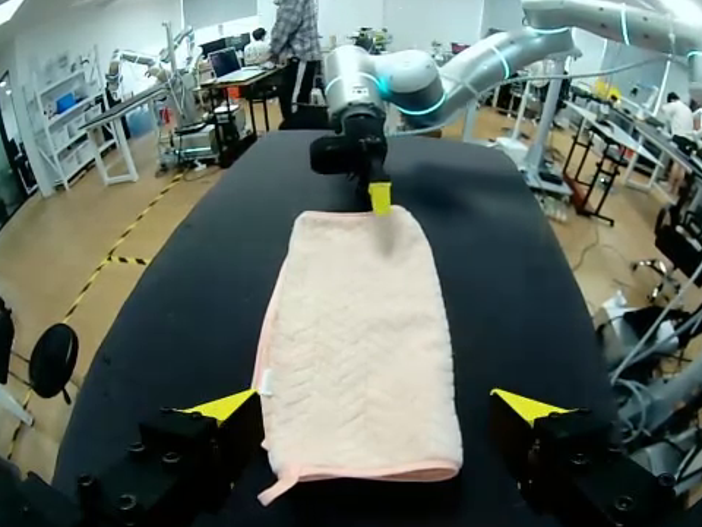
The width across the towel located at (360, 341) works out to 20.4 cm.
